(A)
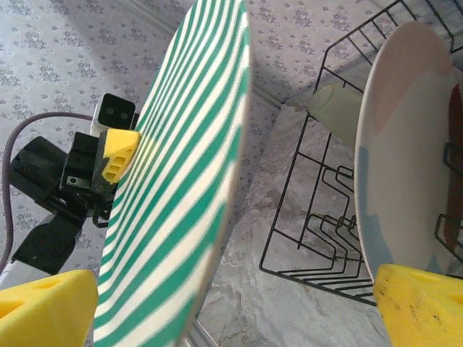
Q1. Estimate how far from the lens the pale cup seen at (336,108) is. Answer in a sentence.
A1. From the viewpoint of this photo, the pale cup seen at (336,108) is 43.7 cm away.

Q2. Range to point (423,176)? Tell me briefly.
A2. Point (423,176) lies at roughly 24.6 cm from the camera.

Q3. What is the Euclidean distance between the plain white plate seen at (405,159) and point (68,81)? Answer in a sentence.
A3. The direct distance between the plain white plate seen at (405,159) and point (68,81) works out to 79.0 cm.

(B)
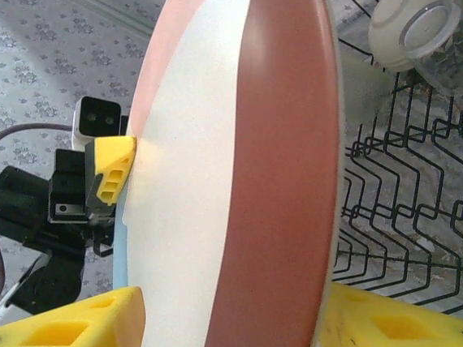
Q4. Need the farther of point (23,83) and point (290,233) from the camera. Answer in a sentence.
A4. When point (23,83) and point (290,233) are compared by camera distance, the farther is point (23,83).

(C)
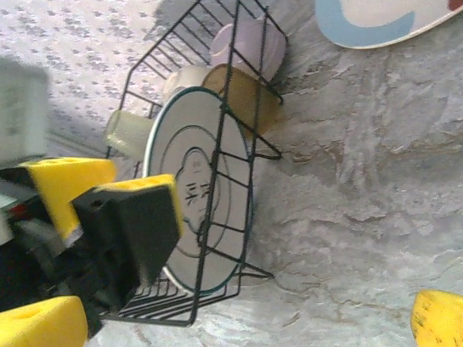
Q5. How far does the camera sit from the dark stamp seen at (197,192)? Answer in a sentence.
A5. The dark stamp seen at (197,192) lies at roughly 34.1 cm from the camera.

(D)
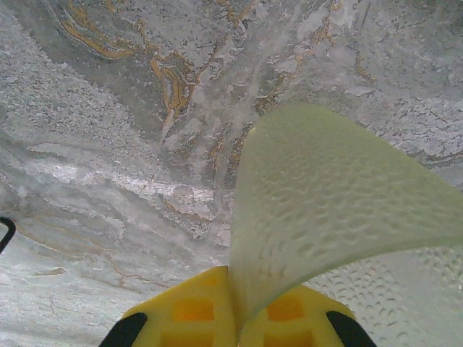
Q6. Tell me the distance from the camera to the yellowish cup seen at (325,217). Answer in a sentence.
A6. From the viewpoint of this photo, the yellowish cup seen at (325,217) is 6.5 cm away.

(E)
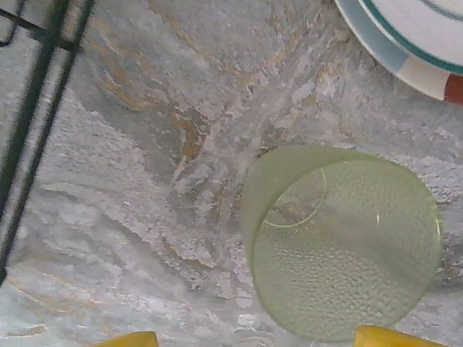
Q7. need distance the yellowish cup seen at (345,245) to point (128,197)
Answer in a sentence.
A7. The distance of the yellowish cup seen at (345,245) from point (128,197) is about 15.2 cm.

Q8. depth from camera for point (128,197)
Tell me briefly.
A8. Looking through the camera, point (128,197) is about 25.2 cm away.

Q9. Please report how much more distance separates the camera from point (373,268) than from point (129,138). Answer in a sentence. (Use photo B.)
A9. The front-to-back separation from point (129,138) back to point (373,268) is 13.7 cm.

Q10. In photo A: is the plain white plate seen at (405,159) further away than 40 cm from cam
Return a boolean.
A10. false

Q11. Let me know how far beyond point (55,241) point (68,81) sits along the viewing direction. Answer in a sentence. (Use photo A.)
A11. Taking point (55,241) as the reference, point (68,81) is farther away by 35.9 cm.

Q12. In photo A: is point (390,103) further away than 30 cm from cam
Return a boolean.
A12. false

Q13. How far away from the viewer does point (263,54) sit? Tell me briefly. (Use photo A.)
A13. The camera is separated from point (263,54) by 81.0 cm.

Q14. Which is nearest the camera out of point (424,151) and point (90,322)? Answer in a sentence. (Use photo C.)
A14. Of point (424,151) and point (90,322), the lower depth value goes to point (90,322).

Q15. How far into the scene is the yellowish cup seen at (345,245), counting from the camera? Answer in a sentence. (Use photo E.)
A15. The picture puts the yellowish cup seen at (345,245) at a depth of 14.8 cm.

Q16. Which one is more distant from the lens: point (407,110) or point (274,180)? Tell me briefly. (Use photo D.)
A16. For point (407,110) versus point (274,180), the deeper object is point (407,110).

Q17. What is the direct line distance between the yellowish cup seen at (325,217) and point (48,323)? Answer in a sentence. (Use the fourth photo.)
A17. The distance from the yellowish cup seen at (325,217) to point (48,323) is 27.8 cm.

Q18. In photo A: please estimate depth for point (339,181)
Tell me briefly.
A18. Along the camera's viewing axis, point (339,181) is 53.6 cm out.

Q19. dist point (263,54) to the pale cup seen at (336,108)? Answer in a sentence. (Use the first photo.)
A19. The distance from point (263,54) to the pale cup seen at (336,108) is 45.1 cm.

